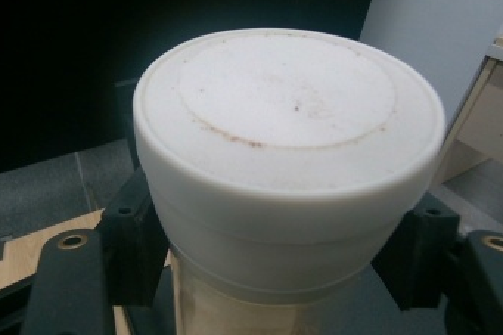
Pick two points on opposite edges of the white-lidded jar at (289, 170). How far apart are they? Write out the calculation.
True size ≈ 6.5 cm
Endpoints: (289, 30), (289, 303)
Apparent size = 303 - 30 = 273 px
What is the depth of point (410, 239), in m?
0.075
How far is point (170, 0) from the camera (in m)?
1.143
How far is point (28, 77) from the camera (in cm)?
109.3
